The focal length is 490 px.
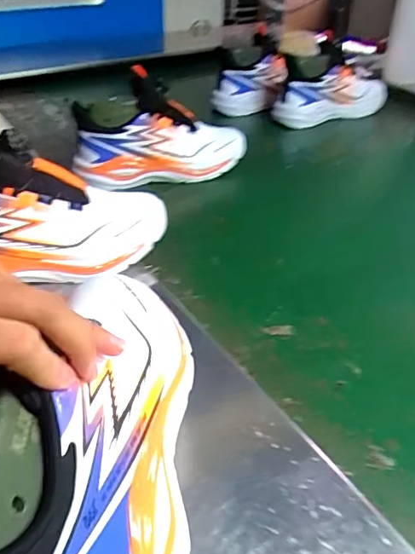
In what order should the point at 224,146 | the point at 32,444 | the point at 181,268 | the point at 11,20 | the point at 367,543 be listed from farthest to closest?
1. the point at 11,20
2. the point at 224,146
3. the point at 181,268
4. the point at 367,543
5. the point at 32,444

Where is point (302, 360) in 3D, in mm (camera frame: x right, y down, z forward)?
(91, 79, 460)

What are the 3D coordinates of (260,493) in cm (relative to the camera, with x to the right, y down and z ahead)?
(3.5, 14.4, 32.0)

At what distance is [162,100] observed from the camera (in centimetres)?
70.9

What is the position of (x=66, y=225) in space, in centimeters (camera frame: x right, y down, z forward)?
(-13.9, -5.1, 48.2)

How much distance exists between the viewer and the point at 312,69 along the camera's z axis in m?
0.88

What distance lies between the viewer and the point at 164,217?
0.52 m

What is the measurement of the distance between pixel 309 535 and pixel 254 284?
0.29 m

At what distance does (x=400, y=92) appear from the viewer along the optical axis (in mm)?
950

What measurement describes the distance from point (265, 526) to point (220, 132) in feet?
1.97

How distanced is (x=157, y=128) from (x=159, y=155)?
1.60 inches

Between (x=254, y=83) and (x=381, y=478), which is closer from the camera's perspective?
(x=381, y=478)

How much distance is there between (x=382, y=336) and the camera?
1.559 ft

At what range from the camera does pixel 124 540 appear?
0.722ft

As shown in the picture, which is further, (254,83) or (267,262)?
(254,83)

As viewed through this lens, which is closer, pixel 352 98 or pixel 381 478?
pixel 381 478

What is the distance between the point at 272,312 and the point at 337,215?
27.2 cm

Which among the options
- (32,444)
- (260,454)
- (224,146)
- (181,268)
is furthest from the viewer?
(224,146)

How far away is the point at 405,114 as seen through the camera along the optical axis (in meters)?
0.93

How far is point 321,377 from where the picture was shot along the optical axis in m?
0.44

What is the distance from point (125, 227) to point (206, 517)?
29.6 centimetres

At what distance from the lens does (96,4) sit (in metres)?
1.38

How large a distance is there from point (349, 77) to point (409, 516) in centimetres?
77.2
